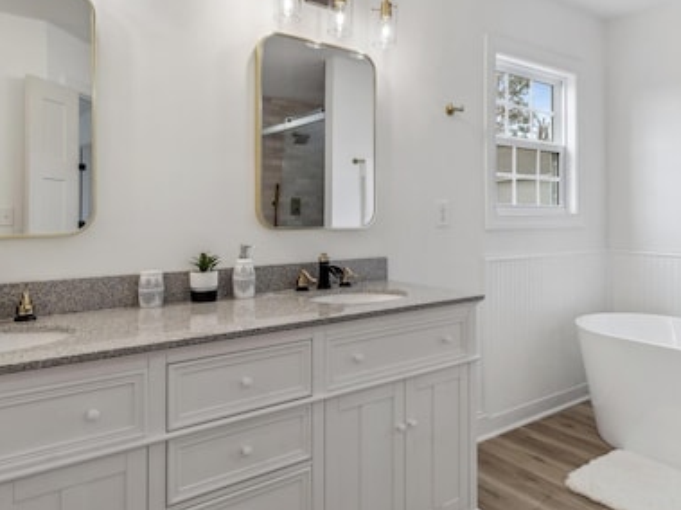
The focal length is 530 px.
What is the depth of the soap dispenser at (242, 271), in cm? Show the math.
Edges: (244, 244), (244, 299)
True span ≈ 19.9 cm
Span in pixels = 299 - 244 = 55 px
Distance = focal length * true span / span in pixels = 530 * 19.9 / 55 = 191.8 cm
